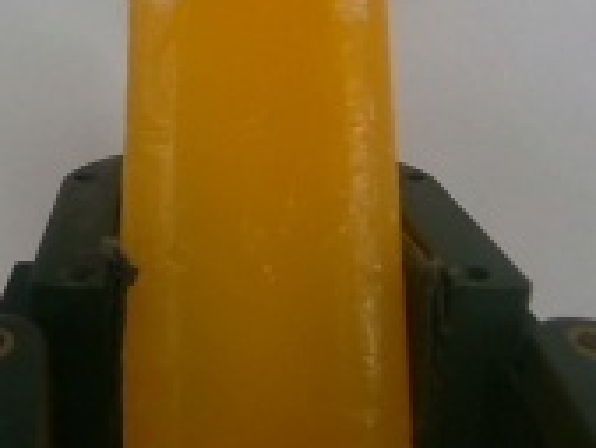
Compute the depth of the spot at (x=29, y=329) in camera coordinates.
A) 4.8 centimetres
B) 3.2 centimetres
C) 7.1 centimetres
D) 2.1 centimetres
Answer: C)
Camera-to-spot at (x=248, y=40) range?
A) 13.4 centimetres
B) 21.5 centimetres
C) 8.4 centimetres
Answer: C)
Depth reading at the spot at (x=79, y=220)?
A) 14.6 centimetres
B) 24.8 centimetres
C) 8.6 centimetres
Answer: C)
